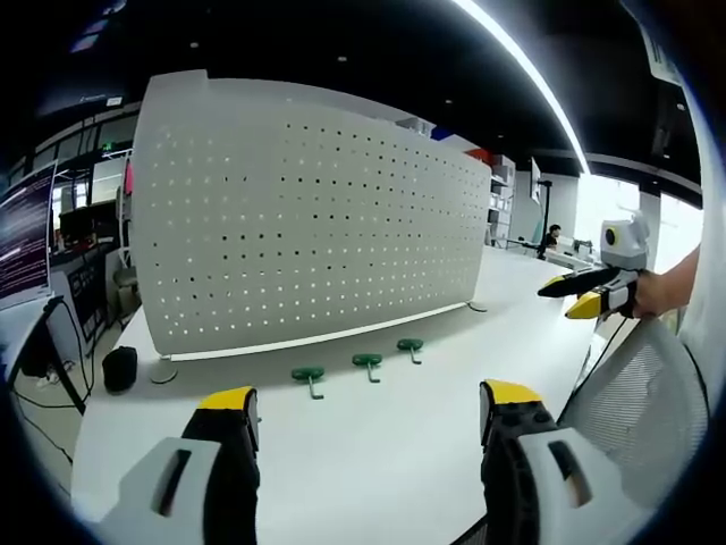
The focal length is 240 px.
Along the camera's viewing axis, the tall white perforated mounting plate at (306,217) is 324 mm out.
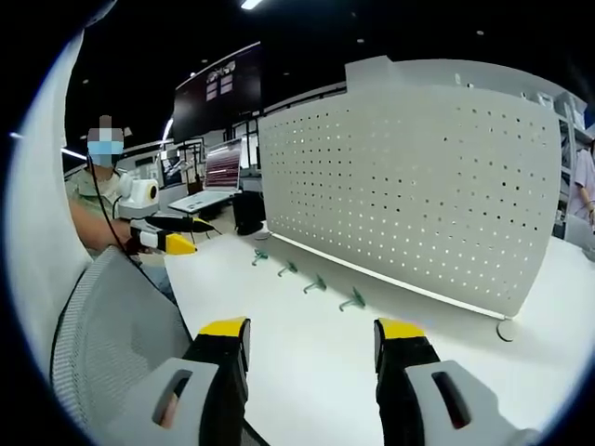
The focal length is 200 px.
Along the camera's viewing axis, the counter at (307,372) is 204 mm out.
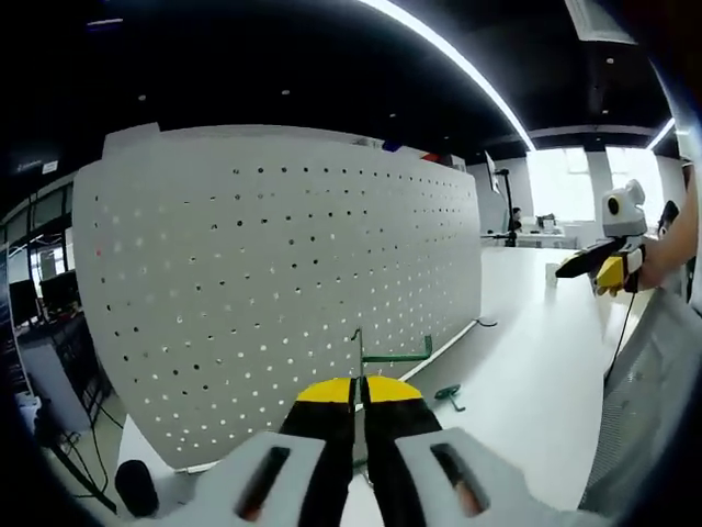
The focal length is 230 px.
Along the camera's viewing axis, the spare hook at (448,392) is 295 mm out.
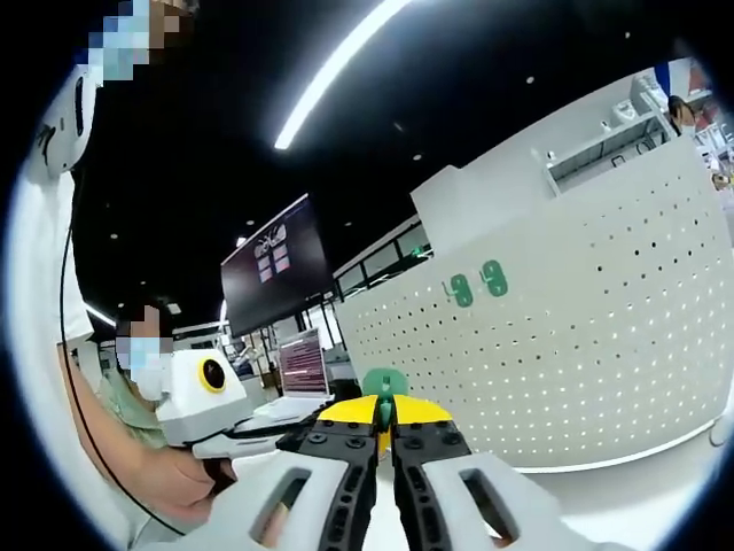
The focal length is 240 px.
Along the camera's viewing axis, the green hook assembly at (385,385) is 124 mm out.
